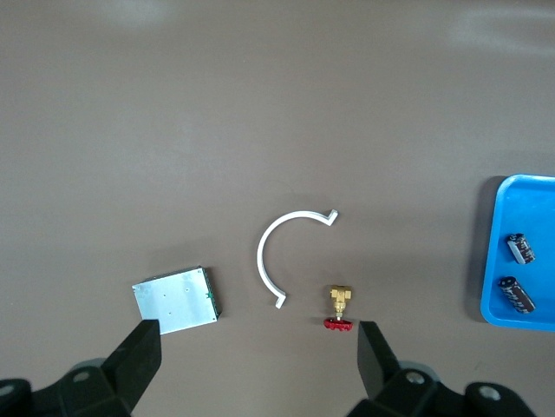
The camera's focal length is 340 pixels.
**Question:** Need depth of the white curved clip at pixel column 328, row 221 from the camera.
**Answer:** Its depth is about 57.6 centimetres.

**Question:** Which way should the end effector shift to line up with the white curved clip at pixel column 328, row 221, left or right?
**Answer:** I'm going with right.

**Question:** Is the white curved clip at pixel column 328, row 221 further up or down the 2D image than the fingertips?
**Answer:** The white curved clip at pixel column 328, row 221 is further up in the 2D image.

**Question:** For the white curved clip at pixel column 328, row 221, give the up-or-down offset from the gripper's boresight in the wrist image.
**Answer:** 1.1 centimetres up.

